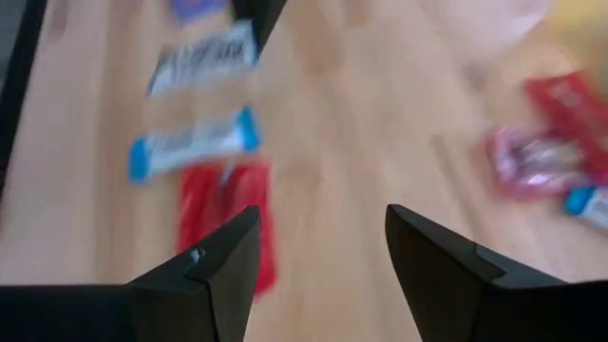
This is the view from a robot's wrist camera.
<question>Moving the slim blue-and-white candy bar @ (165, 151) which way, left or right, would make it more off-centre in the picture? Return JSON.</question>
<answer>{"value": "left"}</answer>
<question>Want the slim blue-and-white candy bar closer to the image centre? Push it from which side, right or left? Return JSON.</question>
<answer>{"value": "left"}</answer>
